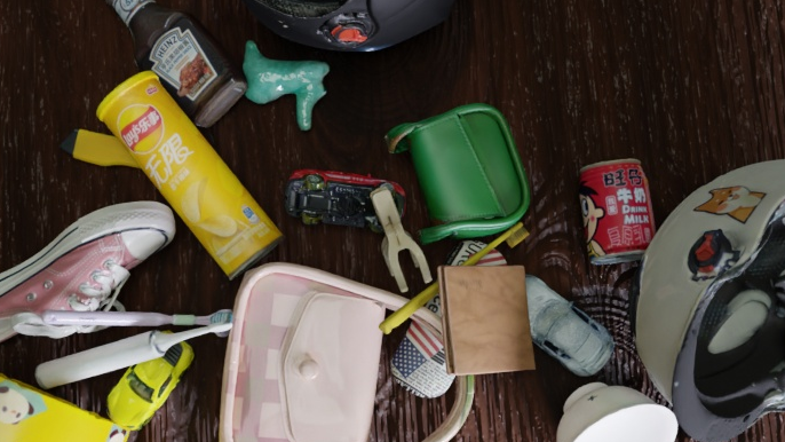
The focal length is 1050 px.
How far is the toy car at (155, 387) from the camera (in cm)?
102.6
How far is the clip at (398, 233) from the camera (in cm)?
100.7
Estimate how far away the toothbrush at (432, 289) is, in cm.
98.8
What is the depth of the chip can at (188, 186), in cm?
102.9
